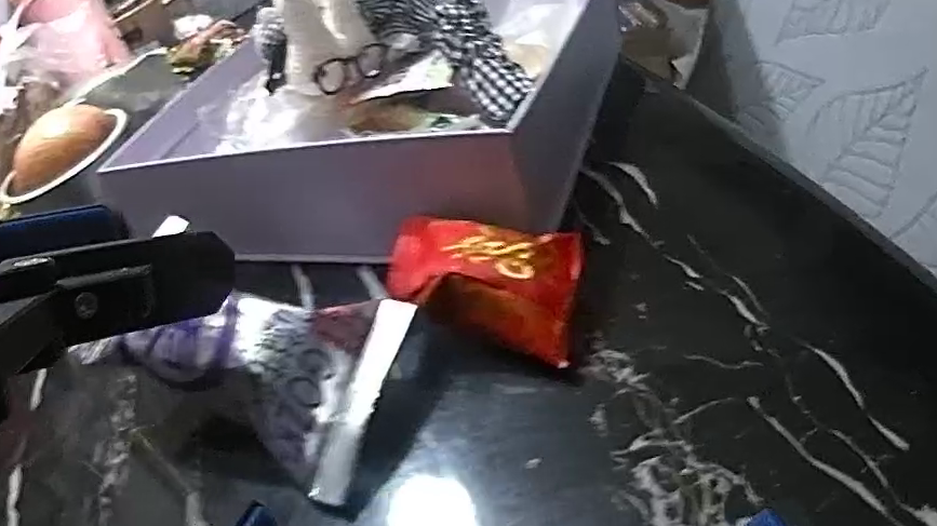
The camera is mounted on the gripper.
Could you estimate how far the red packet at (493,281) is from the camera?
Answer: 8.2 in
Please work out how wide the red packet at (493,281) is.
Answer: 1.4 in
